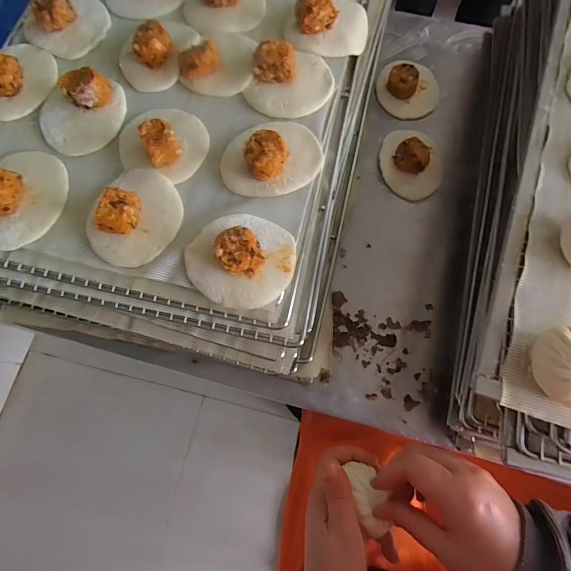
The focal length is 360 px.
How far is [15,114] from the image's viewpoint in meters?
0.387

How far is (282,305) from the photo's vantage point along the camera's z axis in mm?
339

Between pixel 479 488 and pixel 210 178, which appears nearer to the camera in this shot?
pixel 479 488

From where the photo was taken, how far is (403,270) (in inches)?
17.84

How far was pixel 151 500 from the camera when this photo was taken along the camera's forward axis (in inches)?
42.94

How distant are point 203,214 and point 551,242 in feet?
1.022

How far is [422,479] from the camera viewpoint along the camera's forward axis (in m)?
0.266

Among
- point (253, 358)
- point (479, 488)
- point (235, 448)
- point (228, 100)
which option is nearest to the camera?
point (479, 488)

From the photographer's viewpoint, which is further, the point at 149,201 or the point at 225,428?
the point at 225,428

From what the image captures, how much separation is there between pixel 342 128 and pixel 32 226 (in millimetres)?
337

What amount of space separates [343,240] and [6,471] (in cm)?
131.5

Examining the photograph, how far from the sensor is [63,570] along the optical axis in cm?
106.2

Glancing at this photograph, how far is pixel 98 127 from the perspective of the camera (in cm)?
37.8

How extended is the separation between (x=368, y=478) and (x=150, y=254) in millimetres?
276

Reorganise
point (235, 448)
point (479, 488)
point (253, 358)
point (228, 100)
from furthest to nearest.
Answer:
point (235, 448)
point (228, 100)
point (253, 358)
point (479, 488)

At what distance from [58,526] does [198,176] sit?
128.6cm

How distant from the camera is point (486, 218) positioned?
417mm

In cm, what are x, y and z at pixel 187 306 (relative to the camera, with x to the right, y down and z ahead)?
(-9.2, 2.0, 34.2)

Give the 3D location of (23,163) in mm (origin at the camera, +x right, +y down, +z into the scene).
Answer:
(-264, -122, 364)

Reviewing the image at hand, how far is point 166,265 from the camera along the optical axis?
0.339 metres

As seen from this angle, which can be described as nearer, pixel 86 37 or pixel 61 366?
pixel 86 37

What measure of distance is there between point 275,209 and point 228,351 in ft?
0.482

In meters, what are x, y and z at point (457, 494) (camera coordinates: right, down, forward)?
(0.119, 0.144, 0.250)
